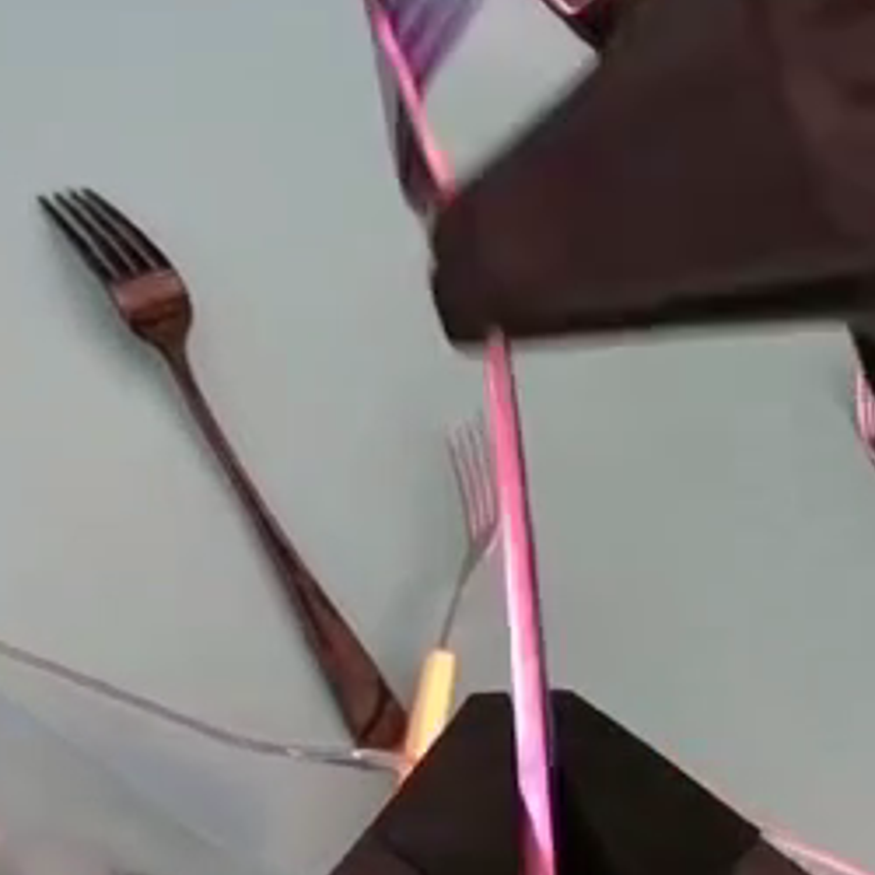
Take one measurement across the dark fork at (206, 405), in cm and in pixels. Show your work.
Physical size ≈ 20.7 cm
Edge pixels: (80, 190), (402, 740)
Size in pixels = sqrt((402 - 80)^2 + (740 - 190)^2) = 637 px
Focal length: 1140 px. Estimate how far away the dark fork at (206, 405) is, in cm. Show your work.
Distance = focal length * physical size / size in pixels = 1140 * 20.7 / 637 = 37.0 cm
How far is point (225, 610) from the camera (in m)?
0.339
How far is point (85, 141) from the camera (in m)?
0.386
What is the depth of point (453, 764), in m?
0.086
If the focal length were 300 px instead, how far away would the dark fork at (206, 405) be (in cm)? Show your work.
Distance = focal length * physical size / size in pixels = 300 * 20.7 / 637 = 9.7 cm
